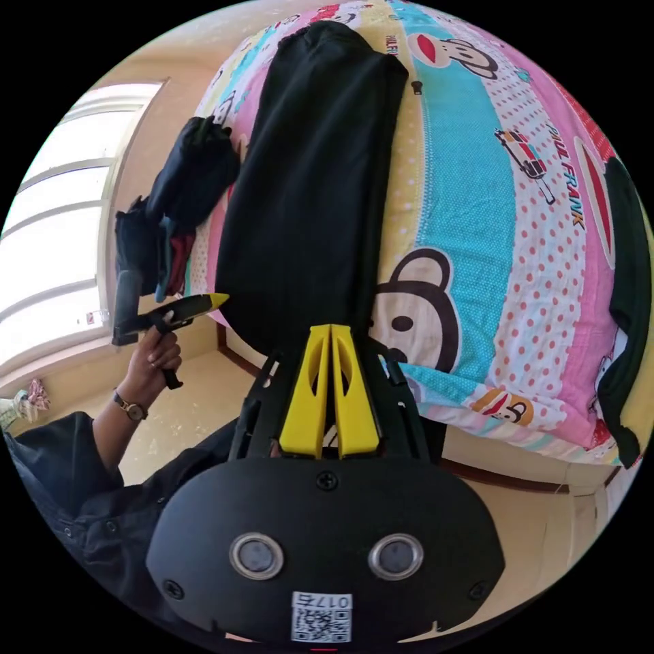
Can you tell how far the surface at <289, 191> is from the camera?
It's roughly 22.0 cm from the lens.

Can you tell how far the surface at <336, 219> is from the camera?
It's roughly 20.3 cm from the lens.

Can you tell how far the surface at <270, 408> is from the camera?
It's roughly 7.1 cm from the lens.

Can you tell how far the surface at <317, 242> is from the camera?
It's roughly 22.3 cm from the lens.

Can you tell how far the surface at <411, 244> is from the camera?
It's roughly 18.4 cm from the lens.

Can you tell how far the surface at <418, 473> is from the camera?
It's roughly 4.4 cm from the lens.

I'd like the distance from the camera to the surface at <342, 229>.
It's about 20.3 cm away.

